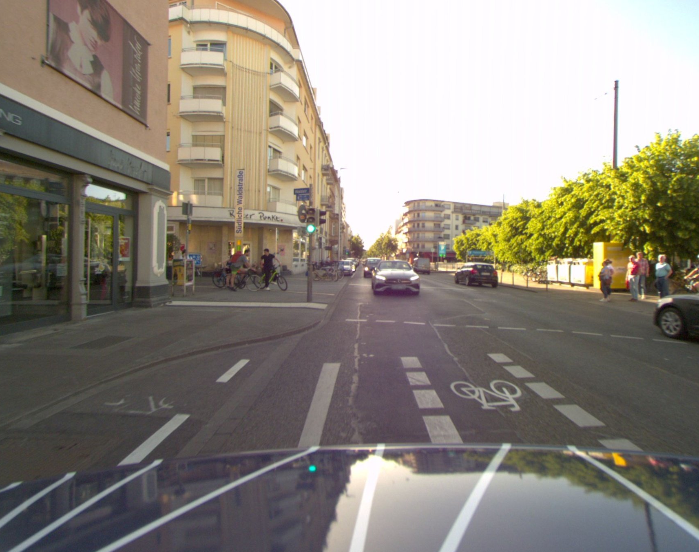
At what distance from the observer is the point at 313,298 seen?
14.3m

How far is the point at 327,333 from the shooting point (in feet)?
27.1

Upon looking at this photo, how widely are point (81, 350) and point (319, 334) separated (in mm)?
4100

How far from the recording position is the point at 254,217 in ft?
79.4

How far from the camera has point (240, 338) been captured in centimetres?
752

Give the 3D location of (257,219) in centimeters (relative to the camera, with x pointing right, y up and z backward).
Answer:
(-614, 366, -2431)

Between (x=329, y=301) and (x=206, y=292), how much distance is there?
558 centimetres

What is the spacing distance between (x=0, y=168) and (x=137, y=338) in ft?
11.4

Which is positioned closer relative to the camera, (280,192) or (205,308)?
(205,308)

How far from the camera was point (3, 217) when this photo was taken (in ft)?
21.5

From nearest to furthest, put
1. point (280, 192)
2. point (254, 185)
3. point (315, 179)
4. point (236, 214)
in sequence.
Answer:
point (236, 214) → point (254, 185) → point (280, 192) → point (315, 179)

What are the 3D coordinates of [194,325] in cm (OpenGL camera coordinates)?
(-353, -108, -868)

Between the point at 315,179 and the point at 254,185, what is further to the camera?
the point at 315,179

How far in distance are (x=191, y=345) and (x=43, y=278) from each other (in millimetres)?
7944

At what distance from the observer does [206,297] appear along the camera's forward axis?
543 inches

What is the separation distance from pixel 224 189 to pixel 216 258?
499 centimetres

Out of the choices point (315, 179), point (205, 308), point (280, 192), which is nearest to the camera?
point (205, 308)

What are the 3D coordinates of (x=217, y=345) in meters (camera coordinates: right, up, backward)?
(-2.39, -1.23, -6.87)

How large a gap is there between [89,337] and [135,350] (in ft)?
4.91

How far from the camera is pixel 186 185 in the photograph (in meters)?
25.5

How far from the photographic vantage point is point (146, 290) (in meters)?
10.1

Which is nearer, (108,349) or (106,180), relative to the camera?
(108,349)

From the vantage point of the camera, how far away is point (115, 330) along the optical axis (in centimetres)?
804
